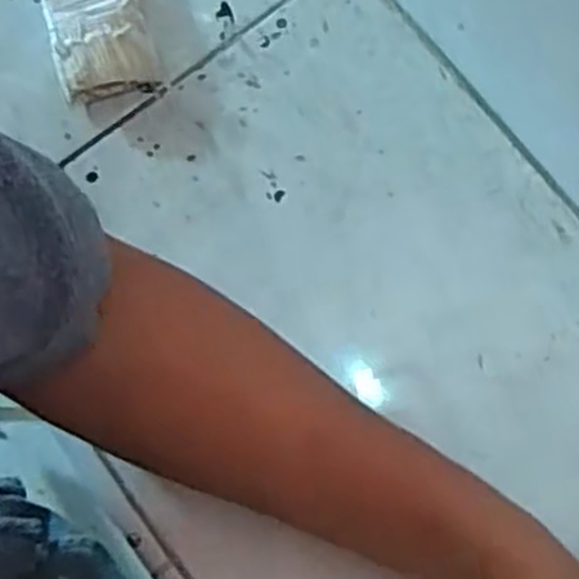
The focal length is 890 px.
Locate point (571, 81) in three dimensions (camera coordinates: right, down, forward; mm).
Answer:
(124, -91, 380)

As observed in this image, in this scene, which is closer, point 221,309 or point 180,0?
point 221,309

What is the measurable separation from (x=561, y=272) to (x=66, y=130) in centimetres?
27.2

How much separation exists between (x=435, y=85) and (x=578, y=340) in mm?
155

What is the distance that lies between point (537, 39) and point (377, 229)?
0.424 feet

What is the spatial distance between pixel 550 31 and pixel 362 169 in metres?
0.133

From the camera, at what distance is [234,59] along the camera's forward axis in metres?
0.485

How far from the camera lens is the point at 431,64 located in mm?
478

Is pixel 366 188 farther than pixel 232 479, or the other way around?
pixel 366 188

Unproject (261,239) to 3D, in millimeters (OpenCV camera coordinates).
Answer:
(-14, -26, 470)

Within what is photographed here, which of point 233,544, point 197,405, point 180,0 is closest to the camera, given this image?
point 197,405

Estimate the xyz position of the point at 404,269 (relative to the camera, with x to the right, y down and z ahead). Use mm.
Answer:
(59, -10, 457)

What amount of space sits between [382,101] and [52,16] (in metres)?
0.185

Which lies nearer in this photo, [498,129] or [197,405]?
[197,405]

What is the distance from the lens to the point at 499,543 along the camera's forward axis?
39.3 cm

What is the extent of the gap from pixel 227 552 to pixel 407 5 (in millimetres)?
295

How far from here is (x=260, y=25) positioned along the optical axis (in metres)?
0.485

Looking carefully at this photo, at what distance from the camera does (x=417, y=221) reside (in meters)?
0.459

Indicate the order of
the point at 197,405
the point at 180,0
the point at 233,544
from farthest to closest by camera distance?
the point at 180,0 > the point at 233,544 > the point at 197,405

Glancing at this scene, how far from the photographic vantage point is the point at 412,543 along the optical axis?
408mm

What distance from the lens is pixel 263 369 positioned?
40.3 centimetres

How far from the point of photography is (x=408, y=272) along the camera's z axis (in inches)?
17.97

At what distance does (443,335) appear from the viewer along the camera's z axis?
452 millimetres
